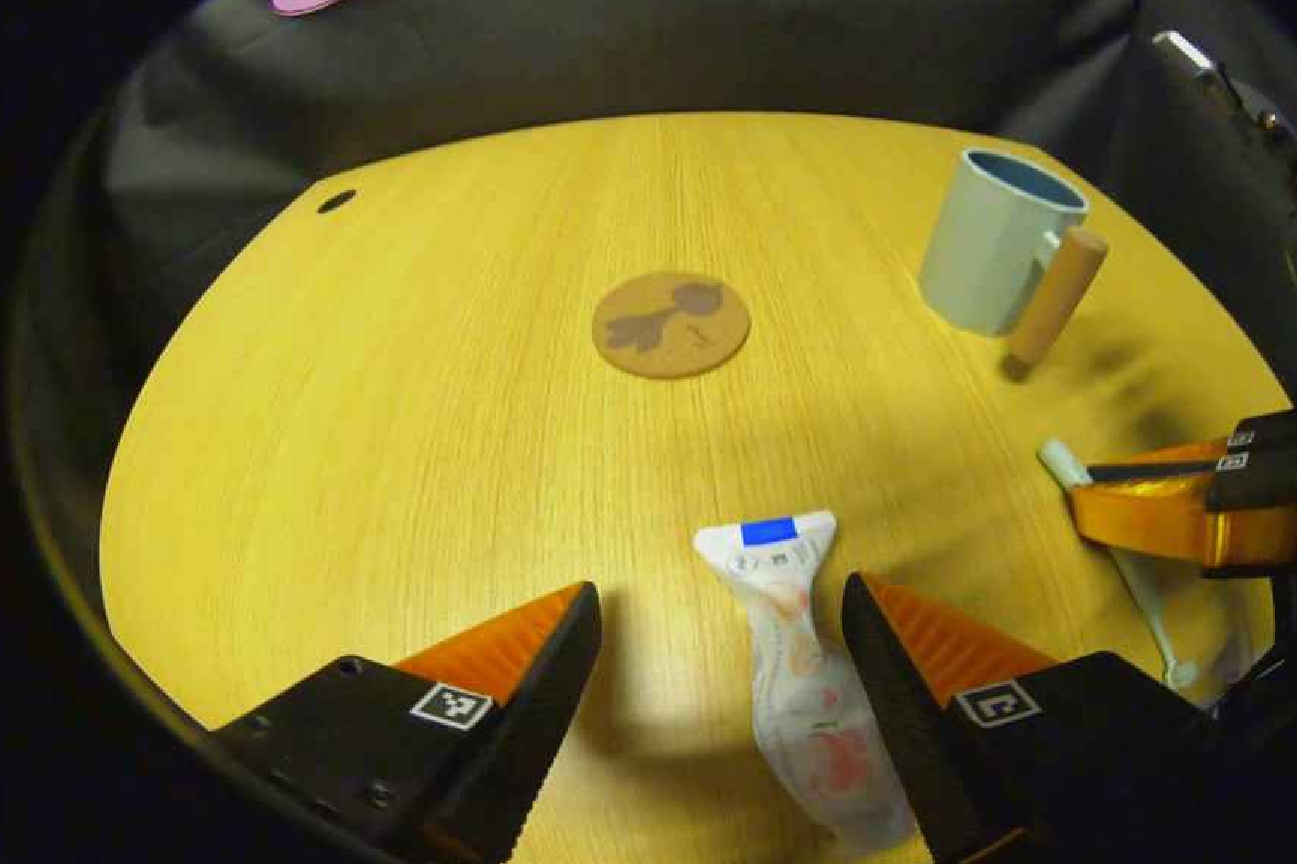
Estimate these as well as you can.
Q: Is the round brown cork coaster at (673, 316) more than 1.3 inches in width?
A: yes
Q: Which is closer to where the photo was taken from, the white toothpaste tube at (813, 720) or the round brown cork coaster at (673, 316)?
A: the white toothpaste tube
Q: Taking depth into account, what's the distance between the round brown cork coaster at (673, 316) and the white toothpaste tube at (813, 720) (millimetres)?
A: 207 millimetres
